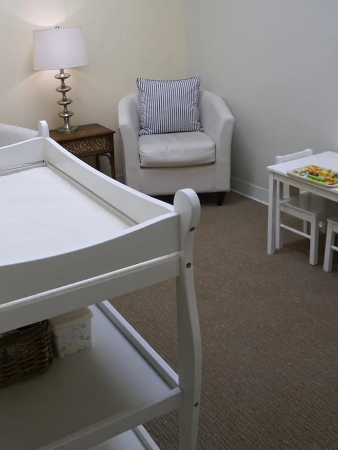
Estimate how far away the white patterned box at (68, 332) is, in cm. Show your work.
Edge pixels: (50, 328), (92, 314)
True span ≈ 13.5 cm
Apparent span = √((92 − 50)² + (328 − 314)²) = 44 px
Focal length ≈ 500 px
Depth = focal length × true span / apparent span = 500 × 13.5 / 44 = 153.4 cm
